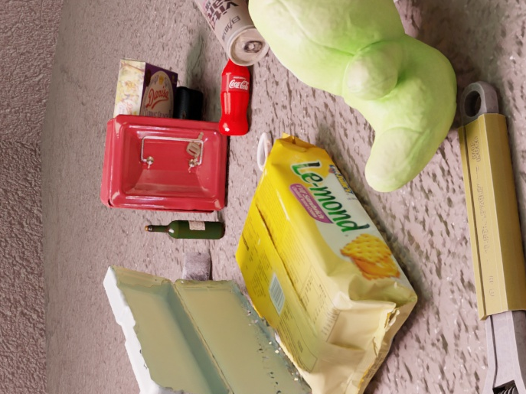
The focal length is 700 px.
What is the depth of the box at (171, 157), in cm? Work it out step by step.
Edges: (103, 163), (227, 163)
Real span ≈ 16.8 cm
Span in pixels = 227 - 103 = 124 px
Distance from the camera = focal length * real span / span in pixels = 700 * 16.8 / 124 = 94.8 cm
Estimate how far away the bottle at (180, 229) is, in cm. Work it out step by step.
Edges: (144, 229), (225, 230)
Real span ≈ 10.7 cm
Span in pixels = sqrt((225 - 144)^2 + (230 - 229)^2) = 81 px
Distance from the camera = focal length * real span / span in pixels = 700 * 10.7 / 81 = 92.5 cm
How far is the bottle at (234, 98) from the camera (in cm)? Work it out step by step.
Edges: (231, 60), (229, 136)
Real span ≈ 9.5 cm
Span in pixels = sqrt((231 - 229)^2 + (136 - 60)^2) = 76 px
Distance from the camera = focal length * real span / span in pixels = 700 * 9.5 / 76 = 87.5 cm
